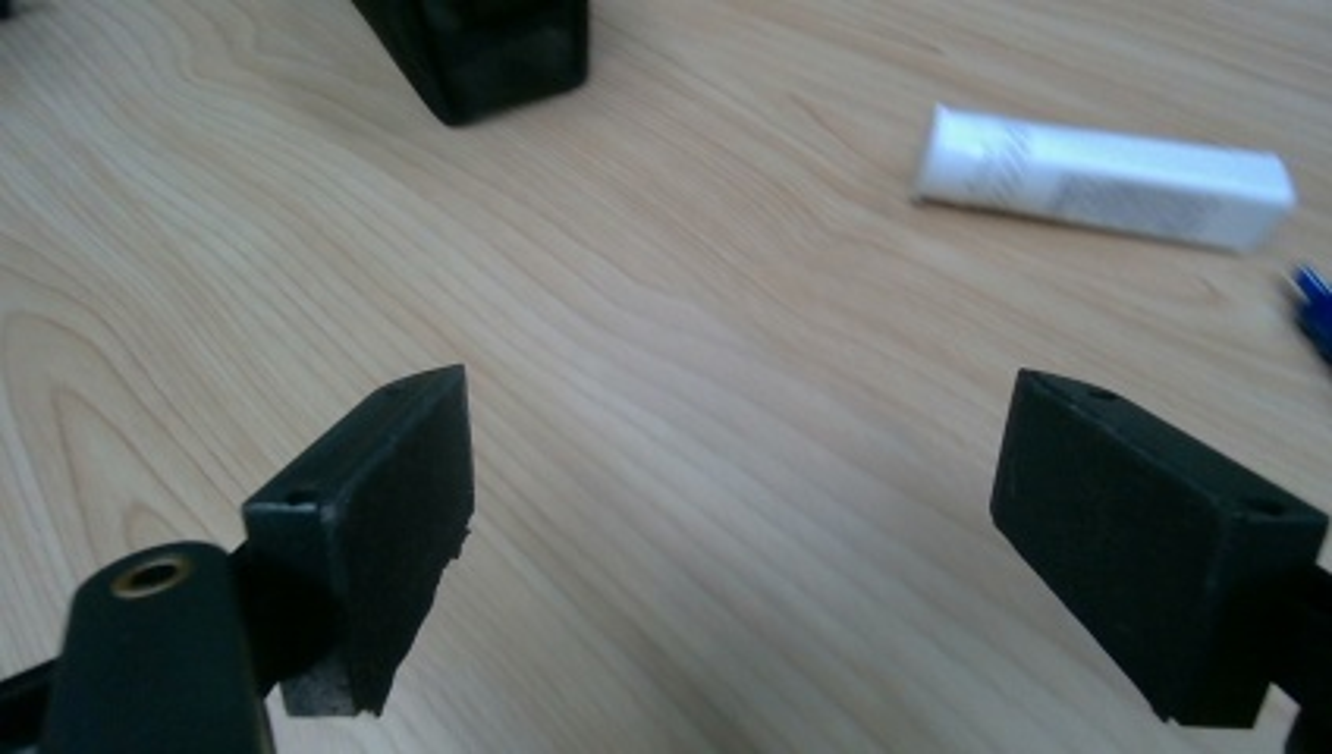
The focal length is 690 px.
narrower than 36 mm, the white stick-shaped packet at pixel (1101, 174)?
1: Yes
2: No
1
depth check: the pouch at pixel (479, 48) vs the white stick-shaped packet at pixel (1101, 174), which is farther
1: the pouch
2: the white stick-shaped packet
1
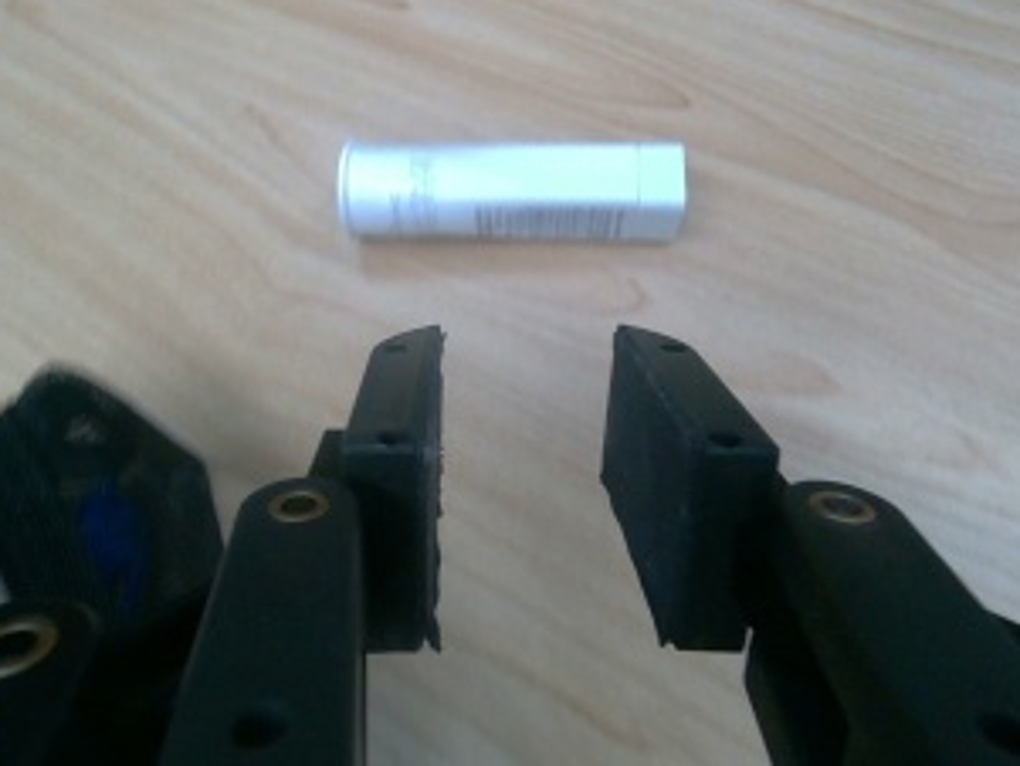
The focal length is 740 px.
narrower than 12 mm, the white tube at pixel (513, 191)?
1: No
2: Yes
1
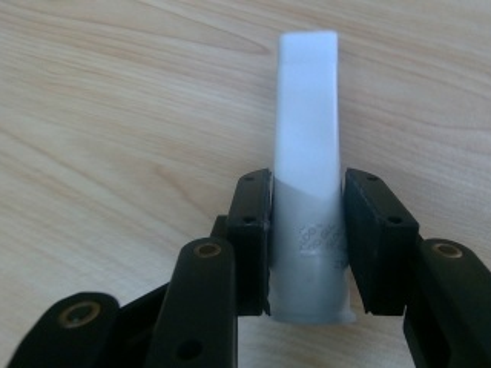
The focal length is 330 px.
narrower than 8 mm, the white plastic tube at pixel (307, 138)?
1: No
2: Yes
1
